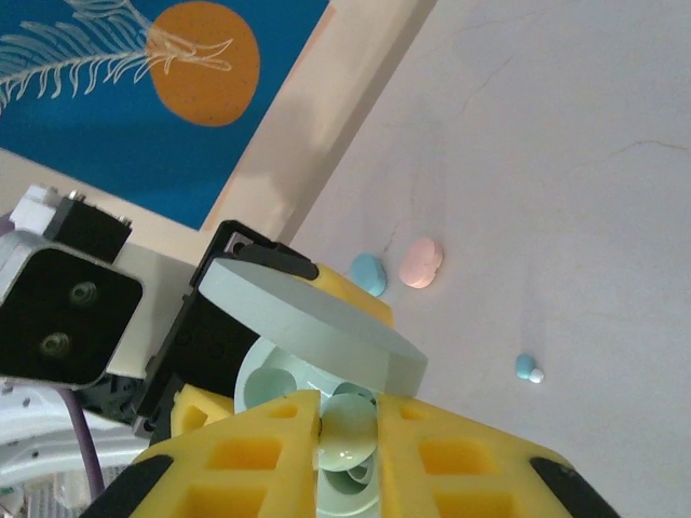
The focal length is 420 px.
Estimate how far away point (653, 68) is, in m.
0.401
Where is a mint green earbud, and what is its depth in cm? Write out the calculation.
Position in the image: (354, 427)
Opposite edges: (347, 393), (347, 469)
Size in the image = 469 - 393 = 76 px
Real size ≈ 1.6 cm
Depth = focal length × real size / size in the image = 420 × 1.6 / 76 = 8.8 cm
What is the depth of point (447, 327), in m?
0.460
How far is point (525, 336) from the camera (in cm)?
39.9
